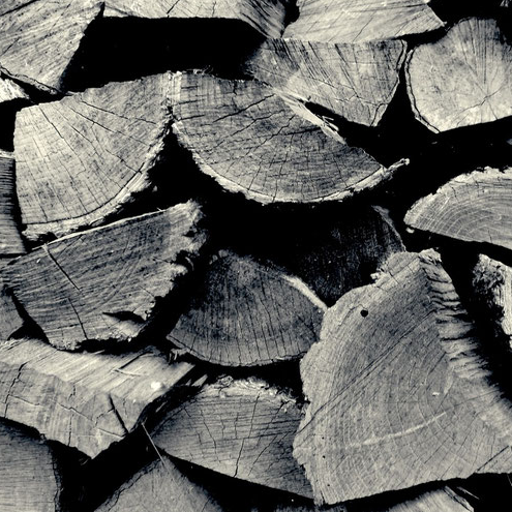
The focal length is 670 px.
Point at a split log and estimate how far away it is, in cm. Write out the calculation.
Location: (407, 392)
Endpoints: (338, 301), (469, 475)
Size in pixels = √((469 − 338)² + (475 − 301)²) = 218 px
Physical size ≈ 15.0 cm
Distance from the camera = focal length × physical size / size in pixels = 670 × 15.0 / 218 = 46.1 cm
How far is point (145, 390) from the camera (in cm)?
45.6
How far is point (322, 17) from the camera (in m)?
0.503
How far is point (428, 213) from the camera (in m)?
0.482
